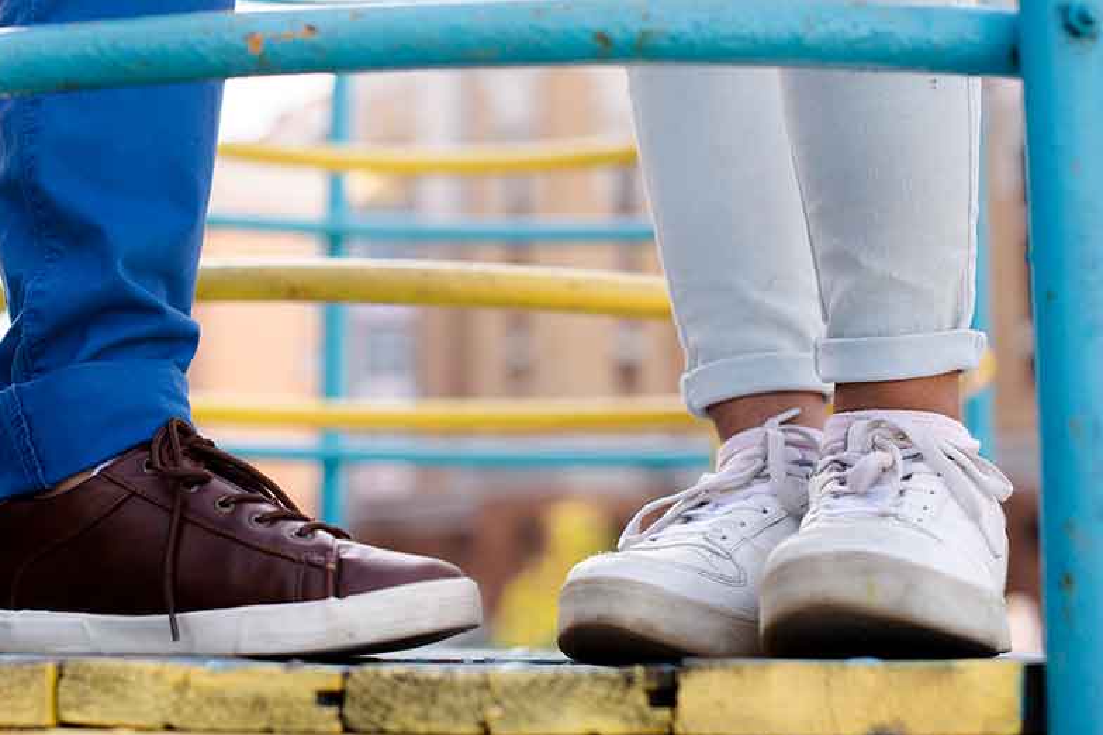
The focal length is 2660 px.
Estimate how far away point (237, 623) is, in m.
1.486
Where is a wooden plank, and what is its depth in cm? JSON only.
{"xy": [850, 699], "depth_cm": 134.1}
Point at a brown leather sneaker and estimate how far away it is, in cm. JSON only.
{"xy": [197, 566], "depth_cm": 150.9}
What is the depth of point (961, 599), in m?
1.398
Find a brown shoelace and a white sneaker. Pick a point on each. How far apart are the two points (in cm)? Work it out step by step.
Brown shoelace: pixel (199, 470), depth ≈ 154.1 cm
White sneaker: pixel (692, 559), depth ≈ 150.4 cm
Gap across the image ≈ 28.5 cm
Depth gap = 154.1 - 150.4 = 3.7 cm
Distance = sqrt(gap across the image^2 + depth gap^2) = sqrt(28.5^2 + 3.7^2) = 28.7 cm
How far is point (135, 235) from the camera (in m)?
1.551
